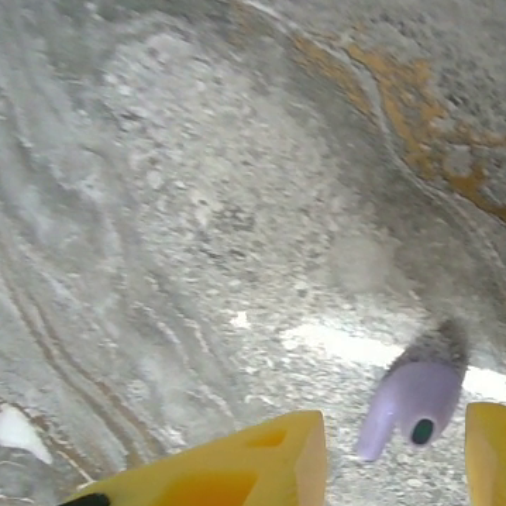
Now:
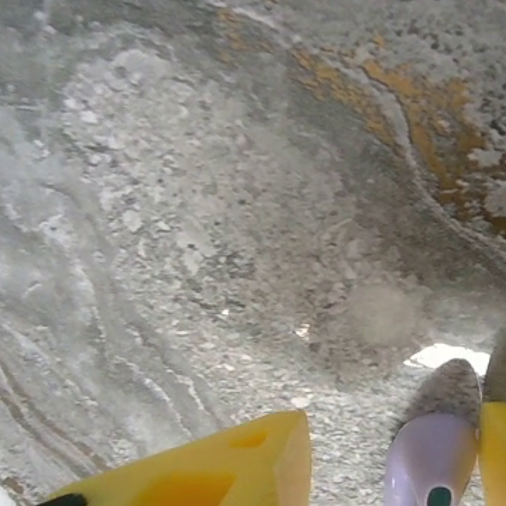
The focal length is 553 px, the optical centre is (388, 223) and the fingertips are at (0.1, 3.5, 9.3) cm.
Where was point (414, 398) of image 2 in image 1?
[387, 340]
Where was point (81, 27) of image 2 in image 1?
[122, 15]
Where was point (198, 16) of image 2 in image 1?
[215, 6]
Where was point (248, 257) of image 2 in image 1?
[250, 211]
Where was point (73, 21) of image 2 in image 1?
[116, 11]
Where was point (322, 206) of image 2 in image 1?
[311, 167]
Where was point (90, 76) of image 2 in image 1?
[127, 56]
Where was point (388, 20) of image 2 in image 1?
[365, 10]
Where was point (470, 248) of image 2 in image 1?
[432, 204]
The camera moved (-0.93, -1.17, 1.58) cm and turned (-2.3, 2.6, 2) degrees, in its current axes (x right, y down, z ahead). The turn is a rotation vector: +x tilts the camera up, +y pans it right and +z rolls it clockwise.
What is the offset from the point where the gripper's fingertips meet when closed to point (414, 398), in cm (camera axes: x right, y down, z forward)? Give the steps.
In image 1: (387, 340)
Lens distortion: small
Without the rotation = (387, 340) rotated by (2.3, -2.6, -2) degrees = (366, 317)
Disparity in y = 317 - 398 = -81 px
Pixels from centre = 317 - 223 = 94 px
Depth = (focal length · move down - pixels from centre · move ahead) / disparity = (553 · (-1.17) - 94 · 1.58) / (-81) = (-647.01 - 148.52) / (-81) = -795.53 / (-81) = 9.8 cm
Right of the camera = (x - centre x) · depth / focal length = (414 - 388) · 9.8 / 553 = 0.5 cm
Down from the camera = (y - centre y) · depth / focal length = (398 - 223) · 9.8 / 553 = 3.1 cm
Offset = (right, down, depth) - fingertips = (0.5, 3.1, 9.8) - (0.1, 3.5, 9.3) = (0.4, -0.4, 0.5) cm
Would the fingertips close on that exact spot? maybe
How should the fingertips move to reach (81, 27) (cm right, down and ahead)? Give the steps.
In image 1: (122, 15)
Lens distortion: small
Without the rotation = (122, 15) rotated by (2.3, -2.6, -2) degrees = (78, -6)
Disparity in y = -6 - 27 = -33 px
Pixels from centre = -6 - 223 = -229 px
Depth = (focal length · move down - pixels from centre · move ahead) / disparity = (553 · (-1.17) - (-229) · 1.58) / (-33) = (-647.01 - (-361.82)) / (-33) = -285.19 / (-33) = 8.6 cm
Right of the camera = (x - centre x) · depth / focal length = (81 - 388) · 8.6 / 553 = -4.8 cm
Down from the camera = (y - centre y) · depth / focal length = (27 - 223) · 8.6 / 553 = -3.0 cm
Offset = (right, down, depth) - fingertips = (-4.8, -3.0, 8.6) - (0.1, 3.5, 9.3) = (-4.9, -6.5, -0.7) cm
Would the fingertips close on that exact spot? no
